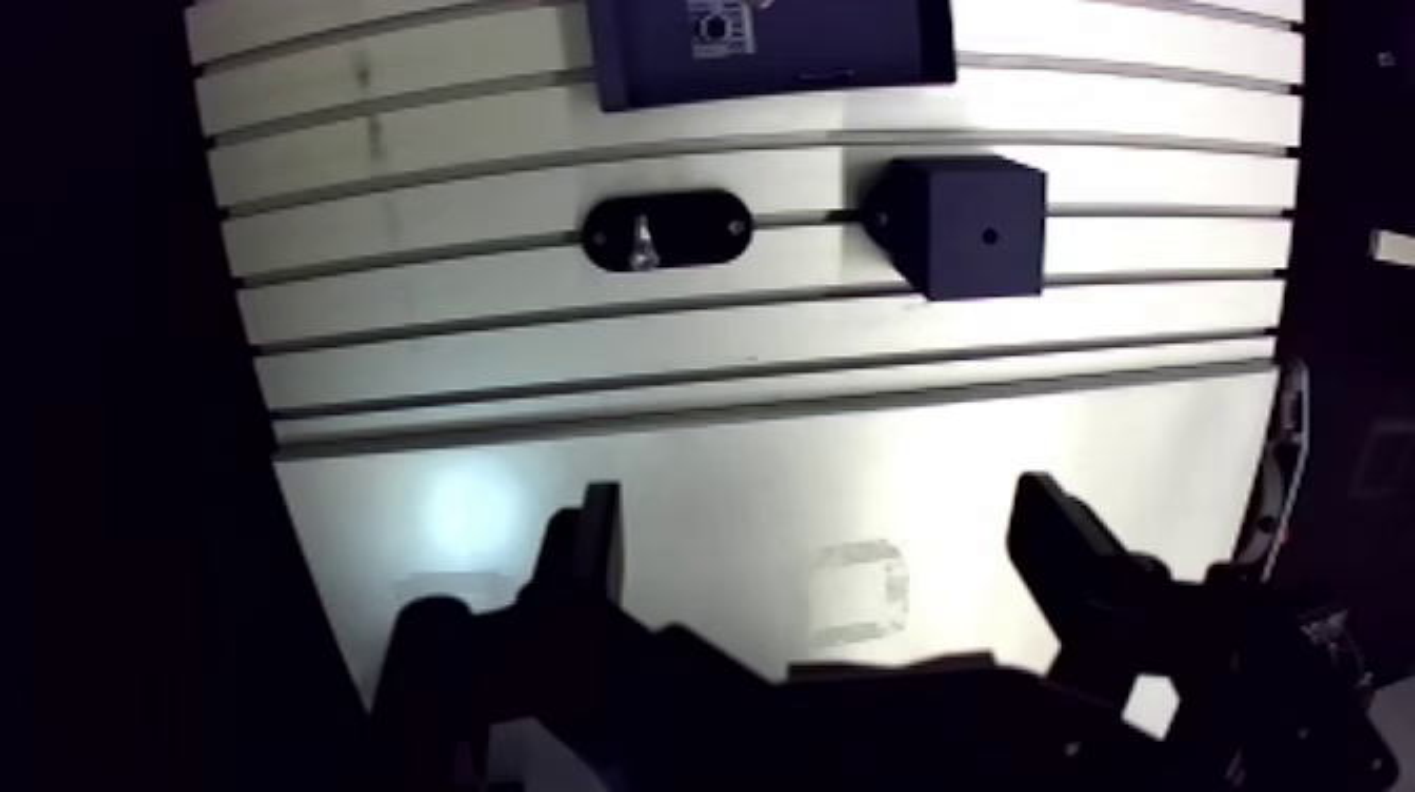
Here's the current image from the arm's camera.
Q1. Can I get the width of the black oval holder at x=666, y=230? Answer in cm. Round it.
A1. 5 centimetres

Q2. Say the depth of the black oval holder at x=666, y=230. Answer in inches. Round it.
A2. 19 inches

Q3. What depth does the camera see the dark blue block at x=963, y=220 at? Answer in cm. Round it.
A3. 42 centimetres

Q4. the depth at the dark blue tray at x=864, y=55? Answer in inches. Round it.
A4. 17 inches

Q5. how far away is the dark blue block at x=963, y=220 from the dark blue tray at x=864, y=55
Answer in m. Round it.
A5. 0.12 metres

